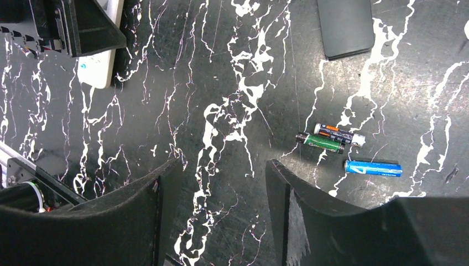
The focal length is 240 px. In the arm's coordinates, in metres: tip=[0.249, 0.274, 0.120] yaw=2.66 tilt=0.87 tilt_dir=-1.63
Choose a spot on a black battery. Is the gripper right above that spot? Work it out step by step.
Black battery: at (338, 134)
Where the gripper would land: (270, 142)
Gap right in the image ≈ 0.064 m
Gap up in the image ≈ 0.012 m
Image right, in the arm's axes = (cos(yaw), sin(yaw)) = (cos(2.66), sin(2.66)) = (-0.886, 0.463)
Image up, in the arm's axes = (-sin(yaw), cos(yaw)) = (-0.463, -0.886)
Move = gap right * image right + gap up * image up = 0.064 * (-0.886, 0.463) + 0.012 * (-0.463, -0.886) = (-0.062, 0.019) m
Target = tip + move = (0.249, 0.274) + (-0.062, 0.019) = (0.187, 0.293) m
Distance to move = sqrt((-0.062)^2 + 0.019^2) = 0.065 m
Lined up (within 0.02 m)? 0.065 >= 0.02, so no
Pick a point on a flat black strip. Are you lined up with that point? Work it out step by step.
Flat black strip: at (345, 25)
Where the gripper would land: (270, 142)
Gap right in the image ≈ 0.066 m
Gap up in the image ≈ 0.105 m
Image right, in the arm's axes = (cos(yaw), sin(yaw)) = (cos(2.66), sin(2.66)) = (-0.886, 0.463)
Image up, in the arm's axes = (-sin(yaw), cos(yaw)) = (-0.463, -0.886)
Move = gap right * image right + gap up * image up = 0.066 * (-0.886, 0.463) + 0.105 * (-0.463, -0.886) = (-0.107, -0.062) m
Target = tip + move = (0.249, 0.274) + (-0.107, -0.062) = (0.142, 0.212) m
Distance to move = sqrt((-0.107)^2 + (-0.062)^2) = 0.124 m
Lined up (within 0.02 m)? 0.124 >= 0.02, so no
